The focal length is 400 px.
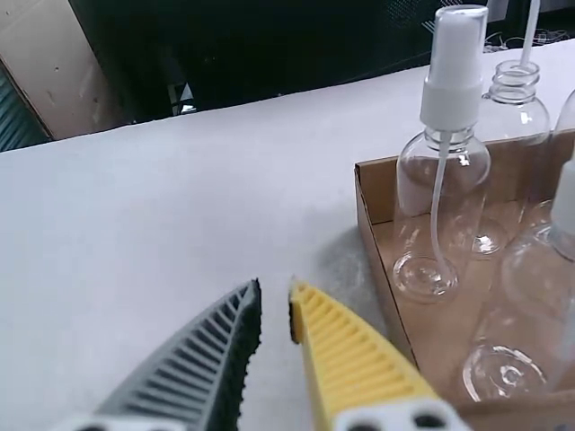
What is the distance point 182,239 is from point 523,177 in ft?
0.928

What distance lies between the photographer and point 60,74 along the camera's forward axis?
5.993ft

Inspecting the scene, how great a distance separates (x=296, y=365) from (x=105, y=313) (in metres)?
0.164

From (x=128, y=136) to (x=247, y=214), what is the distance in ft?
0.818

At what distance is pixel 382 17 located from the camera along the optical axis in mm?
661

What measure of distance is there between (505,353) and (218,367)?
0.712ft

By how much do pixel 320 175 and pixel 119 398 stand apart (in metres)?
0.355

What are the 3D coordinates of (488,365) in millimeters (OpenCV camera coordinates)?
(121, 91, 248)

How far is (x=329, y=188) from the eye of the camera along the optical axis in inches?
15.92

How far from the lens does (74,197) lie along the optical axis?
455mm

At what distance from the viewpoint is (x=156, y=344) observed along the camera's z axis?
299 millimetres

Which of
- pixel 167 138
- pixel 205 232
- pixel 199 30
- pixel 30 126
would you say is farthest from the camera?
pixel 30 126

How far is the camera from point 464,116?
195 mm

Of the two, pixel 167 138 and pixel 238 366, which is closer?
pixel 238 366

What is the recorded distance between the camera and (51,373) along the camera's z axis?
0.295 m

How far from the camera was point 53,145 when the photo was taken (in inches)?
21.75

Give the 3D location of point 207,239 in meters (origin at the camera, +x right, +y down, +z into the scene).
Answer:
(-0.076, 0.021, 0.375)

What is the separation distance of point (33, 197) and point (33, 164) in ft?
0.260

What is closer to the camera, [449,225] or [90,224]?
[449,225]

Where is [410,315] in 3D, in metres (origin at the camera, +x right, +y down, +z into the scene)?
(0.086, 0.071, 0.289)

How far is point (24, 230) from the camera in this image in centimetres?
42.4

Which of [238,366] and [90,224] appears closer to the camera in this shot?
[238,366]

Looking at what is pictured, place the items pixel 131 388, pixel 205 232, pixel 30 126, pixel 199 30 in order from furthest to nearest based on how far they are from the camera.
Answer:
pixel 30 126, pixel 199 30, pixel 205 232, pixel 131 388
